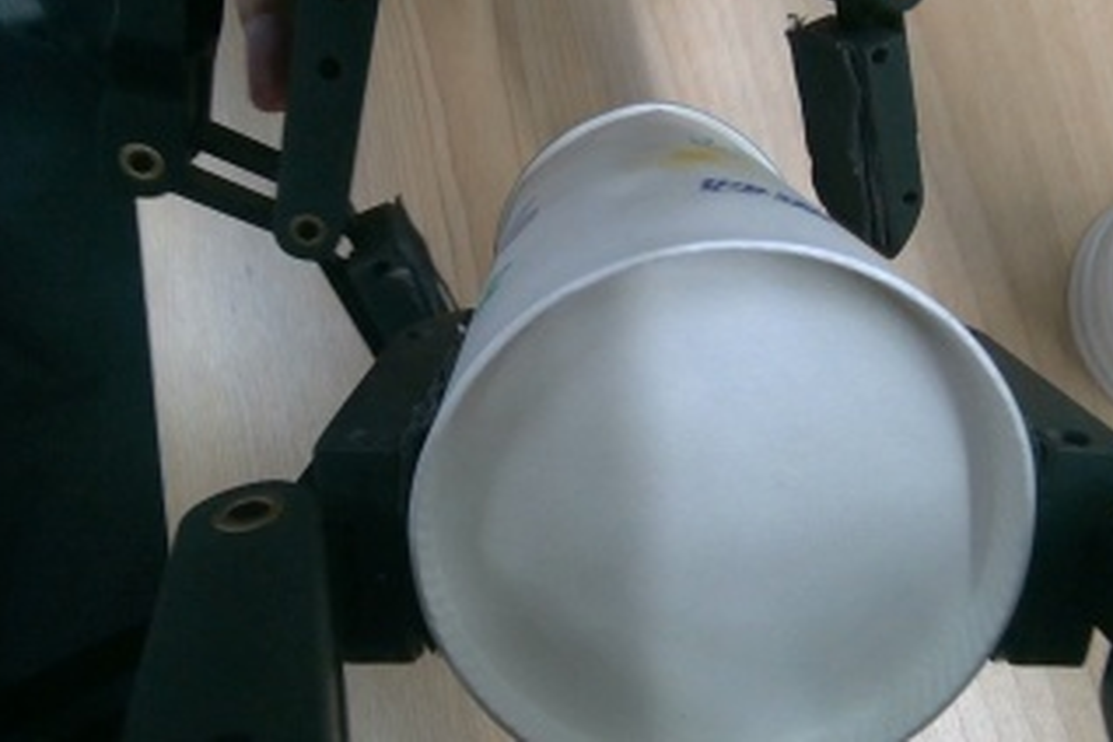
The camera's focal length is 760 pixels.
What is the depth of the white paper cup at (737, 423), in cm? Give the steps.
Actual size ~ 5.3 cm
Endpoints: (439, 423), (1020, 423)
Size in pixels = 1020 - 439 = 581 px
Distance from the camera = focal length * actual size / size in pixels = 760 * 5.3 / 581 = 6.9 cm
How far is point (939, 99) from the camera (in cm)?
21.7
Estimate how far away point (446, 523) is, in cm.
7.2
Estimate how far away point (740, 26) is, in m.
0.222
